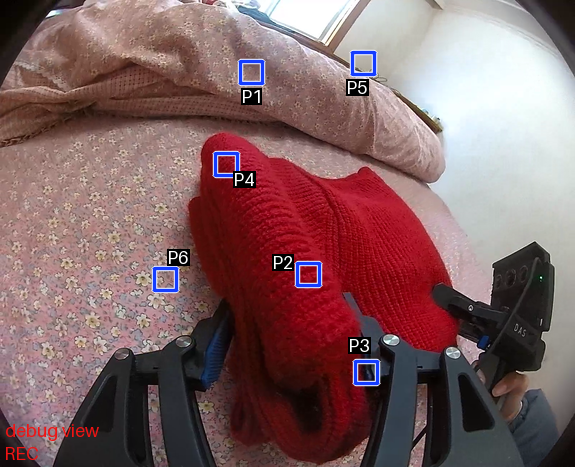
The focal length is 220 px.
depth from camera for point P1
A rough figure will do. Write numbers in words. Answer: twenty-four centimetres
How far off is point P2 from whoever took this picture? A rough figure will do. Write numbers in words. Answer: nine centimetres
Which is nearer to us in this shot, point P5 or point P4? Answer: point P4
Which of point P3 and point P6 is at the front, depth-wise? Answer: point P3
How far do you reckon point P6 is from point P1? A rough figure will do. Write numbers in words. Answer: twenty-eight centimetres
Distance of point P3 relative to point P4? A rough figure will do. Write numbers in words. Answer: thirteen centimetres
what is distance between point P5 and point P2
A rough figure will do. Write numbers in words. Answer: two hundred eighty-one centimetres
